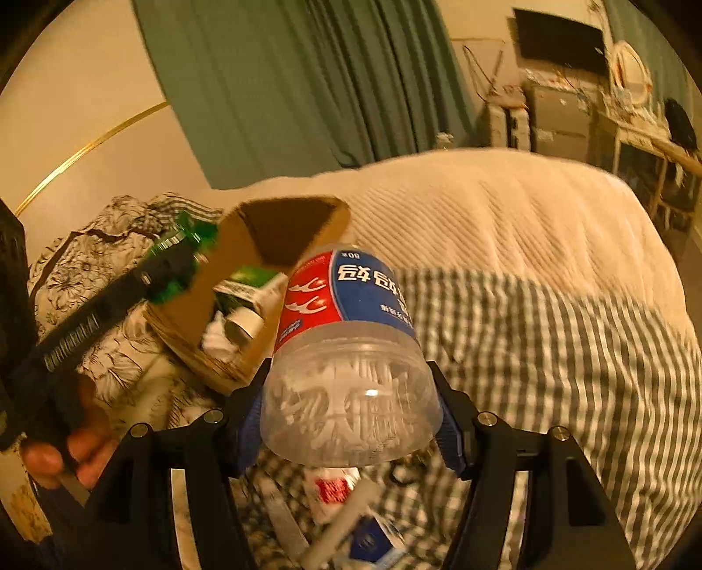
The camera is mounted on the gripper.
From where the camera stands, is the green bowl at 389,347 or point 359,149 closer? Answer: This photo doesn't show any green bowl.
Where in the image can you see a green-and-white carton? Answer: 249,285
If you measured from the camera, would point 383,318 or the ribbed cream blanket at 504,210 be closer? Answer: Point 383,318.
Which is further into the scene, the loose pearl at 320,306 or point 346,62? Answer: No loose pearl in view, so I can't say.
